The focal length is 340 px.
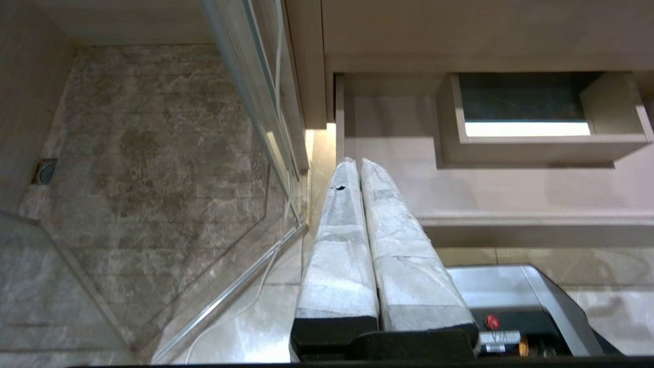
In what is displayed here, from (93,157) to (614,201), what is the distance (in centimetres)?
141.9

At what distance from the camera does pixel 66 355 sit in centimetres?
84.3

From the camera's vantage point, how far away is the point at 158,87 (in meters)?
1.130

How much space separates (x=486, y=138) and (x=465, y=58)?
17.1 cm

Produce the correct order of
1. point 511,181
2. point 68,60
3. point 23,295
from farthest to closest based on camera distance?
1. point 68,60
2. point 23,295
3. point 511,181

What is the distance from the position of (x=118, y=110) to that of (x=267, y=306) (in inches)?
31.25

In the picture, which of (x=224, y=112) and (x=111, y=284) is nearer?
(x=111, y=284)

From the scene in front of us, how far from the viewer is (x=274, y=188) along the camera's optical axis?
102.3cm

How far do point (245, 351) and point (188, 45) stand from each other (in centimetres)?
101.2

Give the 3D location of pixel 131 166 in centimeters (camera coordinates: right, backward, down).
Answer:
(-59.8, -102.8, -5.3)

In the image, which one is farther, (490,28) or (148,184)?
(148,184)

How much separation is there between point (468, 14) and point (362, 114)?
1.106 ft

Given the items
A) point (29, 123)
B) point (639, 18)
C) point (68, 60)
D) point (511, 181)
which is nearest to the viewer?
point (639, 18)

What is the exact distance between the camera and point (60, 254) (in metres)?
0.928

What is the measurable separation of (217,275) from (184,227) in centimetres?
17.0

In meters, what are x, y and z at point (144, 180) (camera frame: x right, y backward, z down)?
(-0.549, -1.010, -0.010)

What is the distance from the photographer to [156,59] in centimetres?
116.7

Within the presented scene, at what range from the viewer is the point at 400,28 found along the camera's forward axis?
59.2 centimetres

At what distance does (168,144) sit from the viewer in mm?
1057

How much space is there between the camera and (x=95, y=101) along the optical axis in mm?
1113

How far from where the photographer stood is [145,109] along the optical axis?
110.2 centimetres

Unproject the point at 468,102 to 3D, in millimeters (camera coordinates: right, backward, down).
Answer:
(371, -897, -214)
